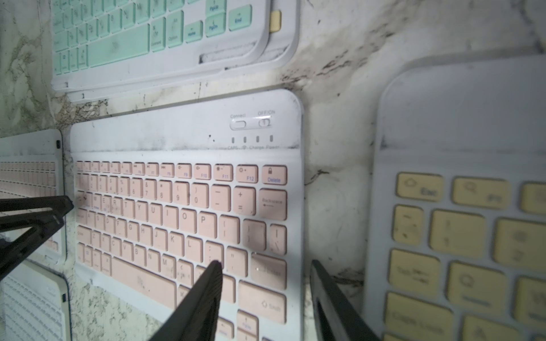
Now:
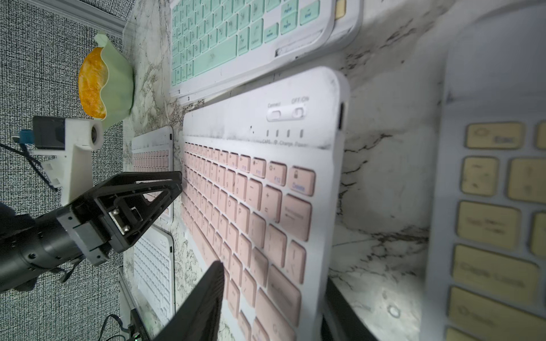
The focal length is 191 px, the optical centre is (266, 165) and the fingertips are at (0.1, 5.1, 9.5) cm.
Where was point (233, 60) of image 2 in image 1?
[145, 57]
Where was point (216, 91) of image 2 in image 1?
[124, 92]
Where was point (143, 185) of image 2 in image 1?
[4, 218]
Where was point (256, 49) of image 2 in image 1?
[175, 48]
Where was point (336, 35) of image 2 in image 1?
[271, 51]
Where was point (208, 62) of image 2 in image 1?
[109, 52]
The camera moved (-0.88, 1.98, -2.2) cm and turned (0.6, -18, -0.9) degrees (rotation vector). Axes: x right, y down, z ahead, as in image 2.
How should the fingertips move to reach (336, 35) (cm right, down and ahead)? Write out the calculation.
Match in image 1: (271, 51)
Lens distortion: small, but non-square pixels can throw off triangulation
Depth: about 11.3 cm
Right of the camera: about 4.2 cm
Down from the camera: about -7.2 cm
From the fingertips = (right, down, depth) - fingertips = (4.2, -7.2, 11.3) - (0.1, 5.1, 9.5) = (4.1, -12.3, 1.8) cm
Between the fingers? no
